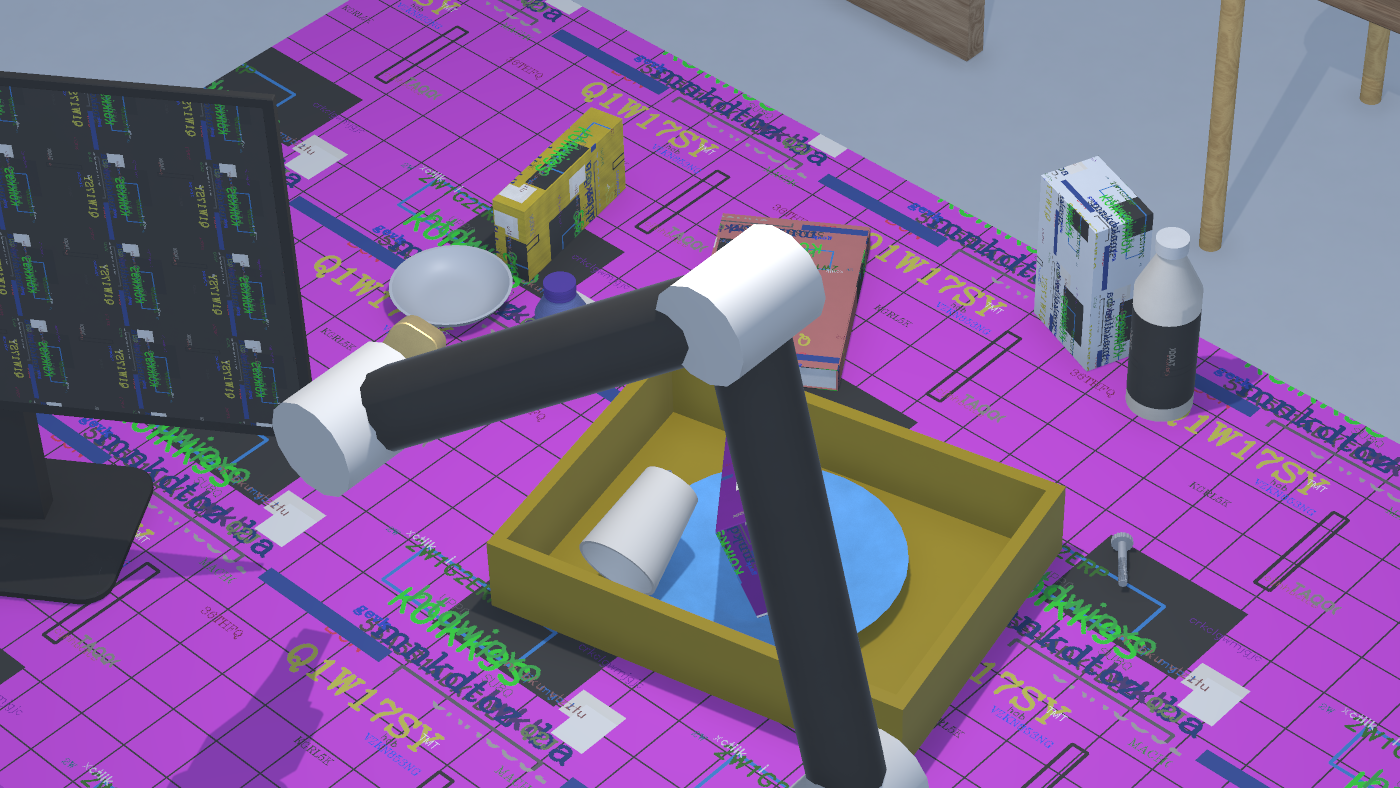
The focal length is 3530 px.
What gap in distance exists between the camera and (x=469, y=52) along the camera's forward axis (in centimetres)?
365.0

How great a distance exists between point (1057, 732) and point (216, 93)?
86.5 cm

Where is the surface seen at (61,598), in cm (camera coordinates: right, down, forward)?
(-55.4, 17.7, 305.6)

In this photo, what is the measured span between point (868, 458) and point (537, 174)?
1.525 feet

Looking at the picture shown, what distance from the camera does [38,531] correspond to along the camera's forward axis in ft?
10.221

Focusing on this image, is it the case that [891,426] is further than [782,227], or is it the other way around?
[782,227]

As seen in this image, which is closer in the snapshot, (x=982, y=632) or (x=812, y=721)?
(x=812, y=721)

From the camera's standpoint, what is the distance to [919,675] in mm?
2871

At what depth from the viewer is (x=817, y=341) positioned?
3258 millimetres

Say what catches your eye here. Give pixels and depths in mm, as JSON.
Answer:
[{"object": "bottle", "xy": [1165, 331], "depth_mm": 3131}, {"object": "box", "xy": [559, 193], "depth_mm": 3360}]

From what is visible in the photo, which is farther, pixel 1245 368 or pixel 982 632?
pixel 1245 368

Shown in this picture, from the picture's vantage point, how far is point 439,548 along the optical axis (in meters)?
3.102

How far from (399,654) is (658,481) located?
0.266 metres

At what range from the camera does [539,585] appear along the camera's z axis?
2.995m

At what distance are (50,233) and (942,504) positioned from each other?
81.2 centimetres

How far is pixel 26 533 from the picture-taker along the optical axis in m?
3.114

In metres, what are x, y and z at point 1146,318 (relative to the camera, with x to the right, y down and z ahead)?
(0.397, -0.067, 3.132)

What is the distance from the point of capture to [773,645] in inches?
117.23
